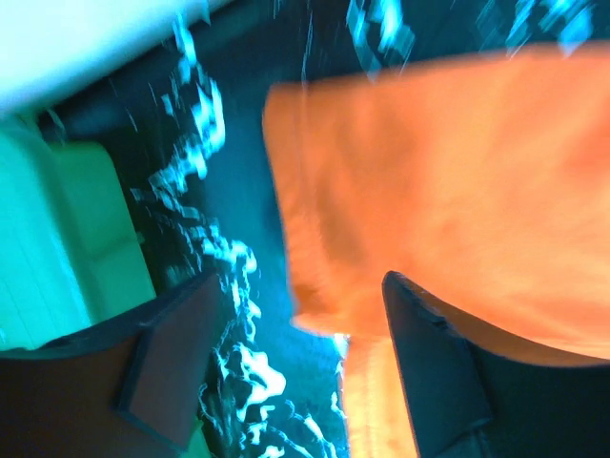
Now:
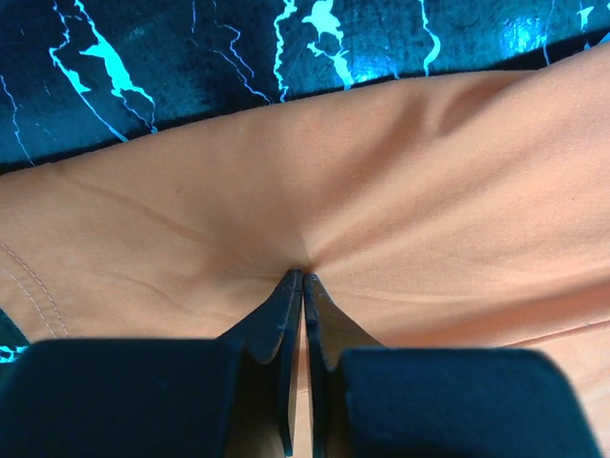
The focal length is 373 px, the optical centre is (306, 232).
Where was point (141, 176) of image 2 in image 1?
[380, 109]
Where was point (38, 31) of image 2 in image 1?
out of view
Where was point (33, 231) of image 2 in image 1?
[285, 144]
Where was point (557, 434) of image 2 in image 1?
on the gripper
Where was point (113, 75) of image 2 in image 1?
[385, 29]
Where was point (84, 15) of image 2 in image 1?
out of view
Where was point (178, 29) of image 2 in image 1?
out of view
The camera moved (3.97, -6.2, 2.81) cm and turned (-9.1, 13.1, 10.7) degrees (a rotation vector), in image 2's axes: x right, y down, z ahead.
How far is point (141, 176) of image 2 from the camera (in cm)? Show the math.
Same point in image 1: (380, 109)
Lens distortion: small
With the camera's turn undone = (380, 109) rotated by (9.1, -13.1, -10.7) degrees = (265, 37)
Parallax in y = 37 − 176 = -139 px
Pixels from centre = 37 − 232 = -195 px
Depth = (focal length × move down − pixels from centre × move ahead) / parallax = (373 × (-6.2) − (-195) × 2.81) / (-139) = (-2312.6 − (-547.95)) / (-139) = -1764.65 / (-139) = 12.7 cm
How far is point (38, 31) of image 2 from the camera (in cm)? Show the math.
Same point in image 1: out of view, so can't triangulate
Estimated depth ≈ 10.6 cm
